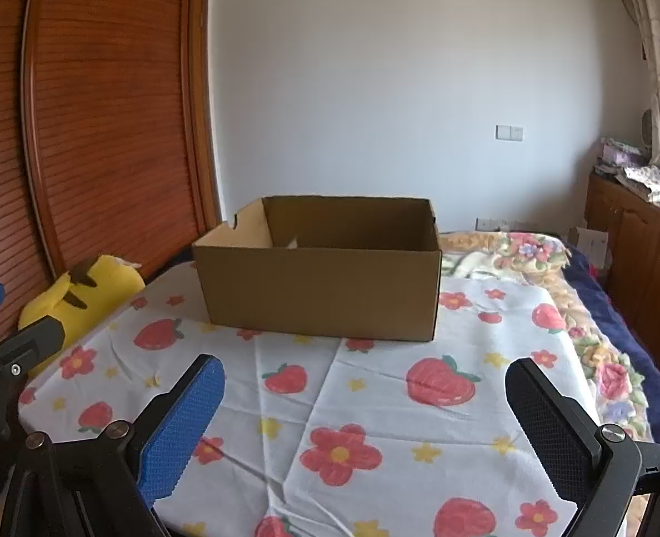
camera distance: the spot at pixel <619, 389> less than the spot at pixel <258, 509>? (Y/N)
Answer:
N
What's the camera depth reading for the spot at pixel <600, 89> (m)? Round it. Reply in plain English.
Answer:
The depth of the spot at pixel <600, 89> is 1.4m.
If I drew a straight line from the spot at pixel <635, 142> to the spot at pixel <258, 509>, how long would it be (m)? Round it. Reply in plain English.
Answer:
As the crow flies, the spot at pixel <635, 142> to the spot at pixel <258, 509> is 2.5m.
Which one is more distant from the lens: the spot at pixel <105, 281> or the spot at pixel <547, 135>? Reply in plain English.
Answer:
Given the spot at pixel <105, 281> and the spot at pixel <547, 135>, the farther one from the lens is the spot at pixel <547, 135>.
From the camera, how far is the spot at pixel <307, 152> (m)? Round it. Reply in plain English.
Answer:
The distance between the lens and the spot at pixel <307, 152> is 2.1m.
